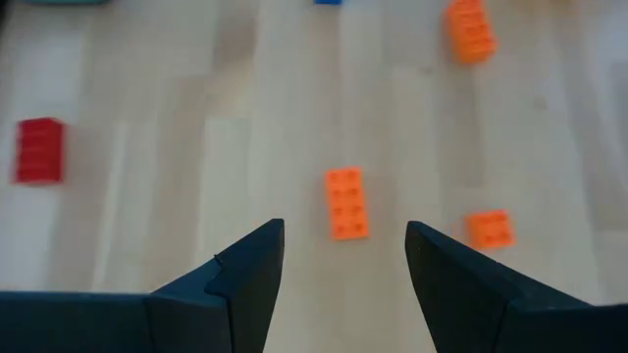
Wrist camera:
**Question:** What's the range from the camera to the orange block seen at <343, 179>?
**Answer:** 29.4 cm.

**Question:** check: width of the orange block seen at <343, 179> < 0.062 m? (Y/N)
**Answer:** Y.

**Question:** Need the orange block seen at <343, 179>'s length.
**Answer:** 6.3 cm.

